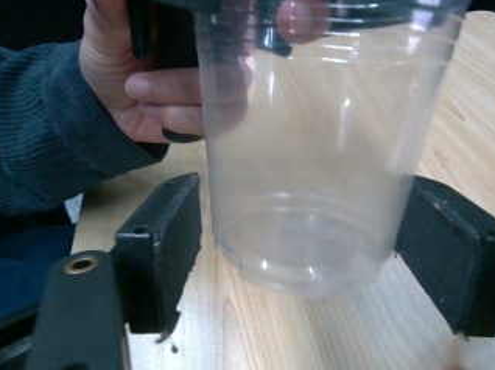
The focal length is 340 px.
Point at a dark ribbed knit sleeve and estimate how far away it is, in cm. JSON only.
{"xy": [31, 140], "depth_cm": 22.1}
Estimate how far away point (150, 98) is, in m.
0.159
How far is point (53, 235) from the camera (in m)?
0.326
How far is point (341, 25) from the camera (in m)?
0.071
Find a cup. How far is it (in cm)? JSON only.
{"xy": [322, 69], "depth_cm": 7.0}
